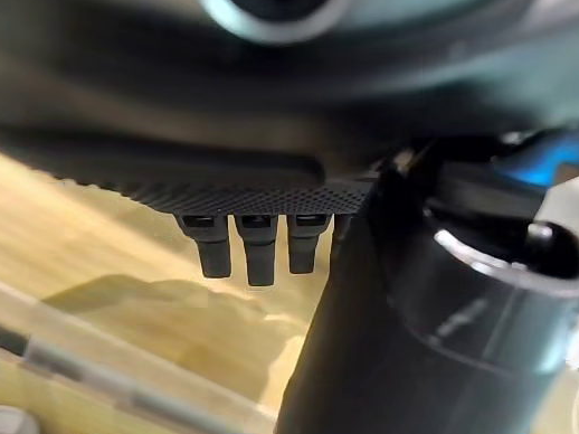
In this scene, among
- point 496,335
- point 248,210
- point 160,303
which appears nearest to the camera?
point 496,335

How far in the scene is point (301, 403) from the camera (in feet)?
0.238

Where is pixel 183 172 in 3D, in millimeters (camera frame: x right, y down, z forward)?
(-20, -8, 65)

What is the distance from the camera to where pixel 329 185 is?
0.075 metres

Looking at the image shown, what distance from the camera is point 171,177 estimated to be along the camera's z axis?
66 mm

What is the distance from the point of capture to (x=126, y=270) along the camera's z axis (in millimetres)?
184

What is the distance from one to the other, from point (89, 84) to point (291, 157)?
3.2 centimetres

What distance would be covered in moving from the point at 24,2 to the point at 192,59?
0.065ft

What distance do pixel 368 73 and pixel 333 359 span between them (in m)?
0.052

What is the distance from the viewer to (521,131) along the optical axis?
58mm

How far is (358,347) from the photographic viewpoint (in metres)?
0.061

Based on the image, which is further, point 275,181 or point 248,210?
point 248,210

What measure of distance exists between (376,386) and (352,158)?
0.139 feet

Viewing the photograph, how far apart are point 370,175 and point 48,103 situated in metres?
0.054

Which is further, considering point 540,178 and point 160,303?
point 160,303

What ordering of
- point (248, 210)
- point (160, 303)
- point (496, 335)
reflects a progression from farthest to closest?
1. point (160, 303)
2. point (248, 210)
3. point (496, 335)

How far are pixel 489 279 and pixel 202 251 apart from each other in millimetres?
114

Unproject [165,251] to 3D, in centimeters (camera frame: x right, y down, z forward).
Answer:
(-7.7, 2.2, 21.0)

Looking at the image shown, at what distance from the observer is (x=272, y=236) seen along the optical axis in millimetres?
141

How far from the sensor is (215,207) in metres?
0.091

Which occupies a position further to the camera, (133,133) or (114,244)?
(114,244)

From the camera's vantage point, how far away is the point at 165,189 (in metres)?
0.076

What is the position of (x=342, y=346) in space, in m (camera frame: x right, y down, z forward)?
(0.011, 0.026, 0.064)
